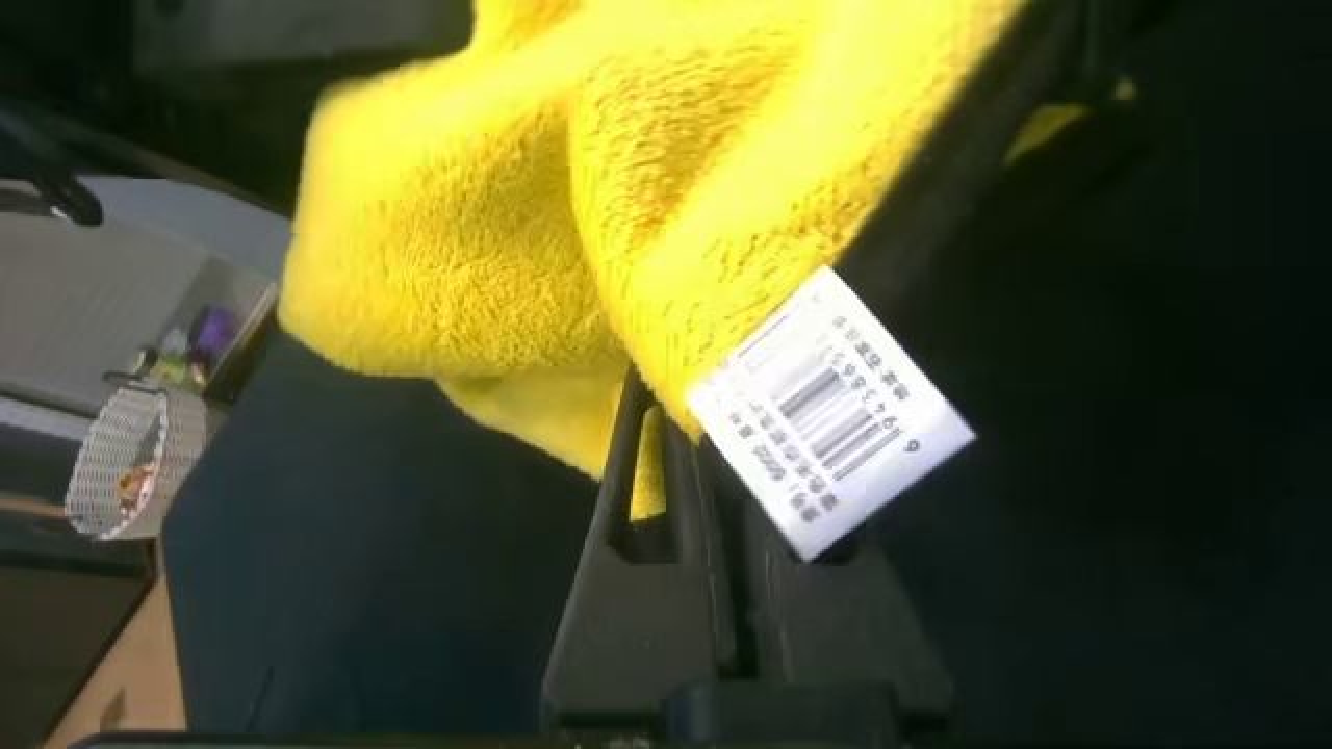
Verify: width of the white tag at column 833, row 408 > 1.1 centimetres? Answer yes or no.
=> Yes.
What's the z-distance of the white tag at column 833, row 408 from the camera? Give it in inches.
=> About 3.0 inches.
